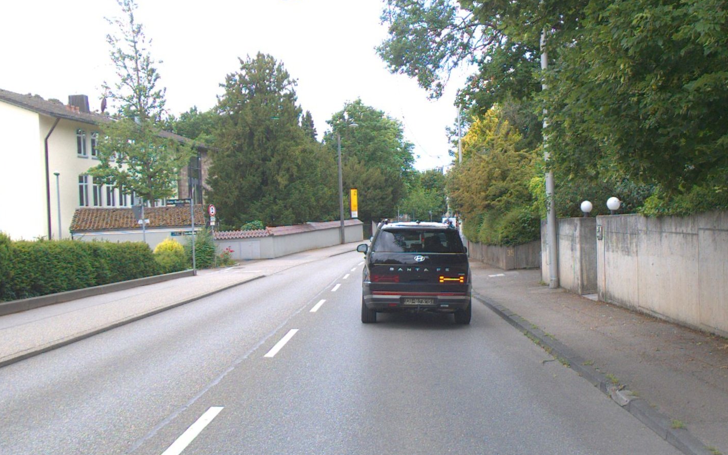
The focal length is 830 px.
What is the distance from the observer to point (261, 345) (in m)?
12.0

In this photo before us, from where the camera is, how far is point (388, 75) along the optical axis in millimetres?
24479

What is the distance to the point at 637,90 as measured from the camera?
704 cm

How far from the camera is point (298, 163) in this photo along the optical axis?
58.4m

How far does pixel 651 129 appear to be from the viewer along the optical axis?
27.5 ft

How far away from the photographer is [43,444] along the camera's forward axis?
666cm

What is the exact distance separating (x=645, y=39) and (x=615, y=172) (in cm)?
189

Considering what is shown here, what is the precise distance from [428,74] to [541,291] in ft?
27.2

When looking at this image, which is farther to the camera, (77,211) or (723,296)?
(77,211)

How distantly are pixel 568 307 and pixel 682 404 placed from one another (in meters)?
9.08

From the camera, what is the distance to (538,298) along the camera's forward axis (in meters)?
18.7

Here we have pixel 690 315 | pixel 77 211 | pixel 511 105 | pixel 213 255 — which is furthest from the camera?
pixel 77 211

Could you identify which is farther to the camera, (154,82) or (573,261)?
(154,82)

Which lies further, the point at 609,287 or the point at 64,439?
the point at 609,287

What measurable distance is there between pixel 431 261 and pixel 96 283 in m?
14.7

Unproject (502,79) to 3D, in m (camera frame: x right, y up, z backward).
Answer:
(3.64, 3.70, -21.53)

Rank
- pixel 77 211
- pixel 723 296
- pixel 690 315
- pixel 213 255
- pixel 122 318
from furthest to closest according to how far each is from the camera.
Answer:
pixel 77 211
pixel 213 255
pixel 122 318
pixel 690 315
pixel 723 296

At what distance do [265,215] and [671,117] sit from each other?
174ft

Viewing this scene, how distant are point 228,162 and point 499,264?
112 feet

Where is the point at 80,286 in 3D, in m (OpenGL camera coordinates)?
(-7.74, -1.54, -23.14)

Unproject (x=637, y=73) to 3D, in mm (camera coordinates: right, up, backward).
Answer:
(2331, 1250, -6942)

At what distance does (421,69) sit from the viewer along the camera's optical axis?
22557mm

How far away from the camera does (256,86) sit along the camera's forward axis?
198 feet
